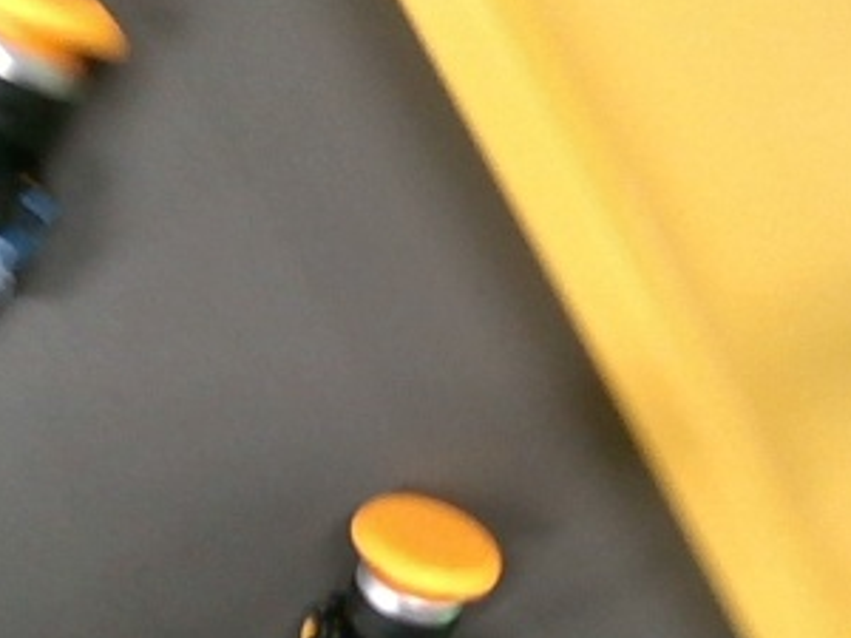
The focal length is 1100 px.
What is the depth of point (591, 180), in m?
0.243
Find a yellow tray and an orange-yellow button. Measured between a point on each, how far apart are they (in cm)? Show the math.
Yellow tray: pixel (821, 58), depth ≈ 24.8 cm
Orange-yellow button: pixel (418, 543), depth ≈ 27.1 cm
Offset in the image plane ≈ 14.4 cm
Depth offset = 27.1 − 24.8 = 2.3 cm
Distance = √(offset in the image plane² + depth offset²) = √(14.4² + 2.3²) = 14.6 cm
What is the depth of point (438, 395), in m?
0.285
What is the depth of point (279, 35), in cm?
25.5
